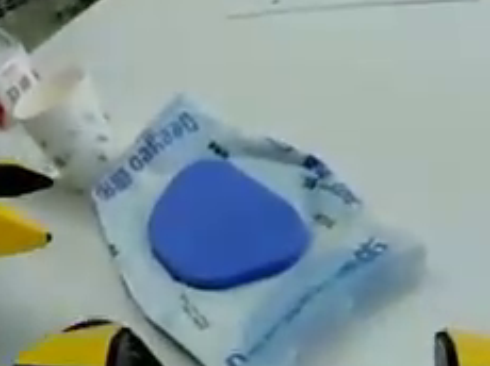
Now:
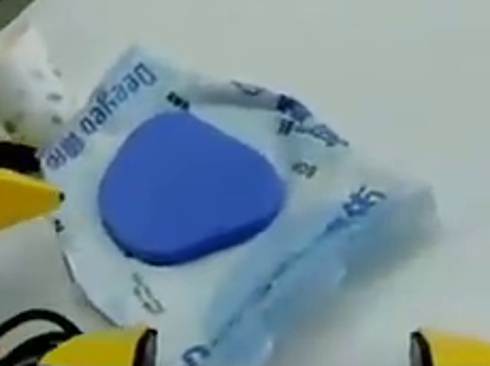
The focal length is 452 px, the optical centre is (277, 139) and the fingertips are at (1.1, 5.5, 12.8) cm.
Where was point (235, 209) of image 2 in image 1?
[266, 248]
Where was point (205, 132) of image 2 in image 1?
[242, 180]
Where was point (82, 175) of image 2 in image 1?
[131, 207]
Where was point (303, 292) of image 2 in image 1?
[321, 317]
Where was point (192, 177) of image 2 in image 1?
[232, 219]
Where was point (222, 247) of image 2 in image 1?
[256, 278]
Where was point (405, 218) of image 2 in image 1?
[401, 266]
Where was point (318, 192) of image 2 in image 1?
[335, 240]
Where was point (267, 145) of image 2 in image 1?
[294, 196]
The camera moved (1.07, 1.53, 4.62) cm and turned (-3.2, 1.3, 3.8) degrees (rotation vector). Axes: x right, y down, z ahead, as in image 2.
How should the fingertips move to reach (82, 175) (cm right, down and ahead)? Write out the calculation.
Match in image 1: (131, 207)
Lens distortion: too large to triangulate
Estimated depth ≈ 24.0 cm
Right of the camera ≈ -11.2 cm
Down from the camera ≈ 2.1 cm
Offset = (right, down, depth) − fingertips = (-11.2, 2.1, 24.0) − (1.1, 5.5, 12.8) = (-12.3, -3.4, 11.2) cm
Between the fingers? no
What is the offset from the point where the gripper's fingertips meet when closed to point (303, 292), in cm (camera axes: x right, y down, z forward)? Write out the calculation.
Match in image 1: (321, 317)
Lens distortion: too large to triangulate
Estimated depth ≈ 13.6 cm
Right of the camera ≈ 0.8 cm
Down from the camera ≈ 4.8 cm
Offset = (right, down, depth) − fingertips = (0.8, 4.8, 13.6) − (1.1, 5.5, 12.8) = (-0.3, -0.7, 0.8) cm
Between the fingers? maybe
